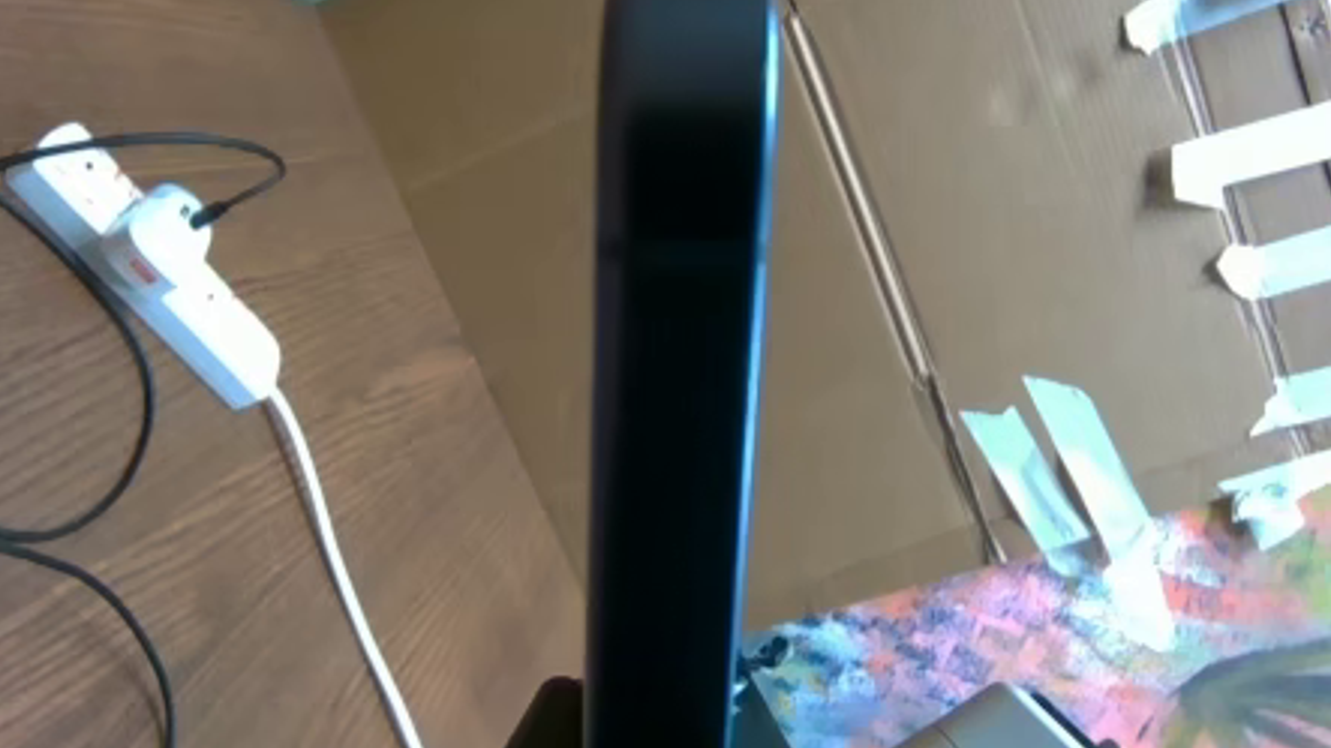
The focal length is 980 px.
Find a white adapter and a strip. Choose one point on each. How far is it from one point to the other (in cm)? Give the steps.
White adapter: at (127, 229), depth ≈ 56.3 cm
Strip: at (1002, 434), depth ≈ 99.3 cm
Difference in the image plane ≈ 69.5 cm
Depth difference = 99.3 - 56.3 = 43.0 cm
Straight-line distance = √(difference in the image plane² + depth difference²) = √(69.5² + 43.0²) = 81.7 cm
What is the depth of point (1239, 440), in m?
0.952
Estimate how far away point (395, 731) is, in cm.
70.0
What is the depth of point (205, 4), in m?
0.812
